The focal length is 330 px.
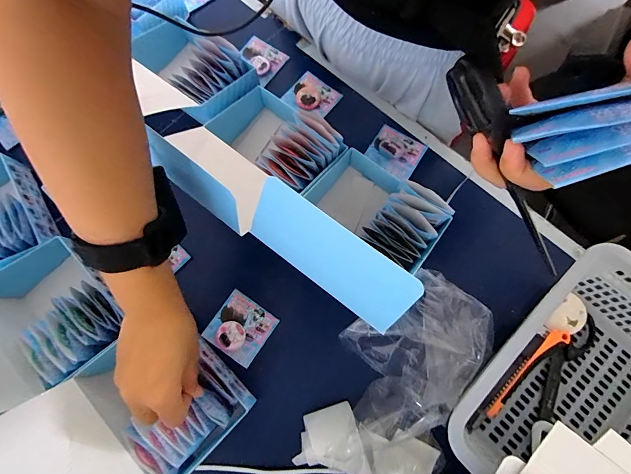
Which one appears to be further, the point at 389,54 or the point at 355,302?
the point at 389,54

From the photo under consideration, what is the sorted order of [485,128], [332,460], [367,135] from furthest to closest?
[367,135], [332,460], [485,128]

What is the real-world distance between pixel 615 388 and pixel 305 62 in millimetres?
576

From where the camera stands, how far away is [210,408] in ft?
1.06

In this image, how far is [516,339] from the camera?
314 millimetres

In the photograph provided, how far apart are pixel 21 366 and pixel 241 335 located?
22.2cm

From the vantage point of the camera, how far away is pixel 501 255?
41.8cm

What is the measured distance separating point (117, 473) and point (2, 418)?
0.10m

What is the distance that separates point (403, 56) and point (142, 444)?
0.48 meters

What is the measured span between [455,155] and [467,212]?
0.09 metres

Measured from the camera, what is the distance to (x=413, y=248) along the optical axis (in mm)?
366

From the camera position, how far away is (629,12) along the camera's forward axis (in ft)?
3.86

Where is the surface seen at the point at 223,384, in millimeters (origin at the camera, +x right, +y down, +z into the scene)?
(-96, 154, 344)

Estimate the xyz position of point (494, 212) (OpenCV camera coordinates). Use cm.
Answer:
(23.0, -3.2, 42.4)

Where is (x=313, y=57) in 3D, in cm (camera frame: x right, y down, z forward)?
(-0.3, -28.2, 51.6)

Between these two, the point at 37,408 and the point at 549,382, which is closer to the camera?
the point at 37,408

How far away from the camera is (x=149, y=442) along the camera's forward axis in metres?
0.32

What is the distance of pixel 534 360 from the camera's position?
1.190ft

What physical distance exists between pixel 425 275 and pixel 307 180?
174mm

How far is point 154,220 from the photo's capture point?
0.768 feet

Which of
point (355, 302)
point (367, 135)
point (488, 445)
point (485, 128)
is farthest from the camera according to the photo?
point (367, 135)

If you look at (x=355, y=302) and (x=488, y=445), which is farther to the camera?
(x=488, y=445)

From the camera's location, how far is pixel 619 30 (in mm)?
1174
